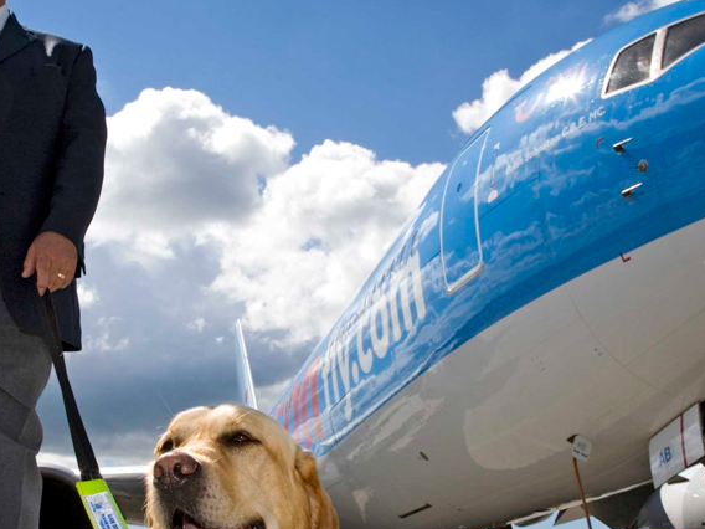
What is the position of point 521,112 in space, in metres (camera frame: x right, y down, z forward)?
(1.00, -0.90, 5.66)

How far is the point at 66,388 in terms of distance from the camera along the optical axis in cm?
196

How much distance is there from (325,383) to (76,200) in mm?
6406

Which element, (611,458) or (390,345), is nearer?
(611,458)

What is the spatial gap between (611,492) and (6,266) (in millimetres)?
5028

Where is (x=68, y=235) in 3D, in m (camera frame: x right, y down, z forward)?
(-0.64, -0.06, 2.13)

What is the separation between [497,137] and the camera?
5.85 metres

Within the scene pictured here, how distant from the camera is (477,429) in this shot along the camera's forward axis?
582cm

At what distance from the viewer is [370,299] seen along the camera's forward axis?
7.59 metres

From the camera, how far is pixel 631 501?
304 inches

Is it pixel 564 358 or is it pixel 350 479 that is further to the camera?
pixel 350 479

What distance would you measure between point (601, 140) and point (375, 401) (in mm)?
2854

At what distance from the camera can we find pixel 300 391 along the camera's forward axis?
9567 mm

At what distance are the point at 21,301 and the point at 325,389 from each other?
6.43 m

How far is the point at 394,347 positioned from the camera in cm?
660

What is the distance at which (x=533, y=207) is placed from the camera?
513cm

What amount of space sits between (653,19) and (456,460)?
117 inches

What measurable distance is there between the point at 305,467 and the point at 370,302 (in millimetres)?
5587

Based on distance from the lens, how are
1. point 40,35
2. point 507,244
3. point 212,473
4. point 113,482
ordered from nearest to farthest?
point 212,473 < point 40,35 < point 507,244 < point 113,482

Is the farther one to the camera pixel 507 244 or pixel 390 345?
pixel 390 345

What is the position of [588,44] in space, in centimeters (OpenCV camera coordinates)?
(136, -126, 552)

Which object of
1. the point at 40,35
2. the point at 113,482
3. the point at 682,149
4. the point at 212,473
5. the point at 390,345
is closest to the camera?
the point at 212,473

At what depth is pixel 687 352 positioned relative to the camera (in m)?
4.75
